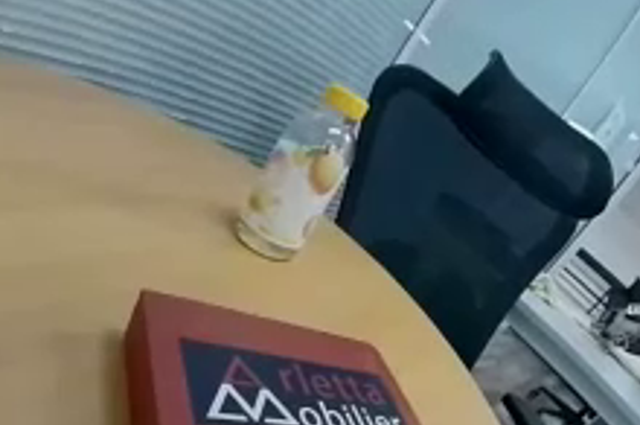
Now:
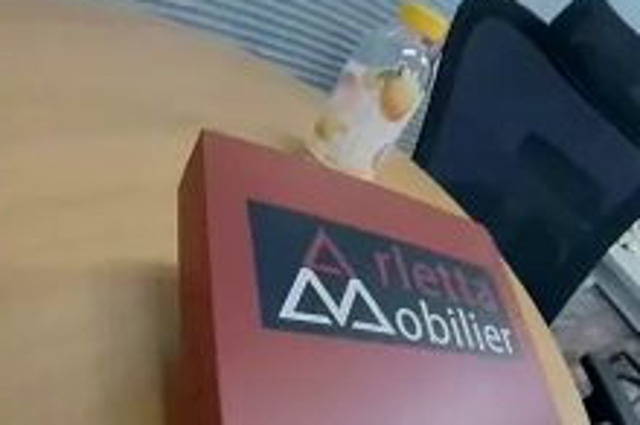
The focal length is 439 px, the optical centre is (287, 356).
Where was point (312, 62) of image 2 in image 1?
[239, 130]
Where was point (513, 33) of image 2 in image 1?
[425, 103]
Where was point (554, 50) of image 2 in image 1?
[462, 118]
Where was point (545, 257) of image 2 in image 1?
[462, 305]
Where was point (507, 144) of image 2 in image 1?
[421, 204]
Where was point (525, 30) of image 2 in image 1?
[435, 100]
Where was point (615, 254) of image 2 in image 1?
[526, 299]
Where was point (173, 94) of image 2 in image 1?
[112, 165]
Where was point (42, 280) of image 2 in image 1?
[4, 352]
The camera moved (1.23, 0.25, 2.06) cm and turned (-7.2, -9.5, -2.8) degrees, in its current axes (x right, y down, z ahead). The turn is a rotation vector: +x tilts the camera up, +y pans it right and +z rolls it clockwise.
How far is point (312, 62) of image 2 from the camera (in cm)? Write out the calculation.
Same point in image 1: (239, 130)
Lens distortion: too large to triangulate
Estimated depth ≈ 81.8 cm
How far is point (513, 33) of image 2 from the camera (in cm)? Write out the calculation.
Same point in image 1: (425, 103)
Lens distortion: too large to triangulate
Estimated depth ≈ 53.0 cm
